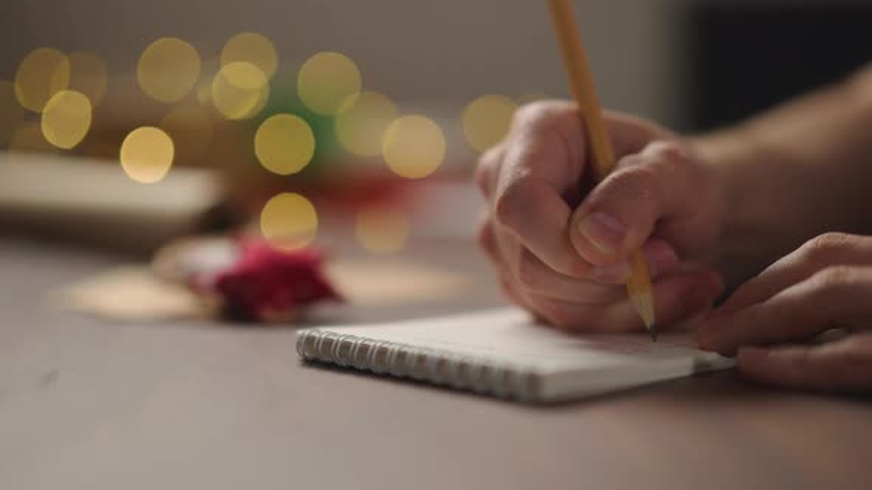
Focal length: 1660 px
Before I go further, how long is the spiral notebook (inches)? 6.4
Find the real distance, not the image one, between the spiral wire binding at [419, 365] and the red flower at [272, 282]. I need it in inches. 8.6
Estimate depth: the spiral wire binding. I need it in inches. 24.1
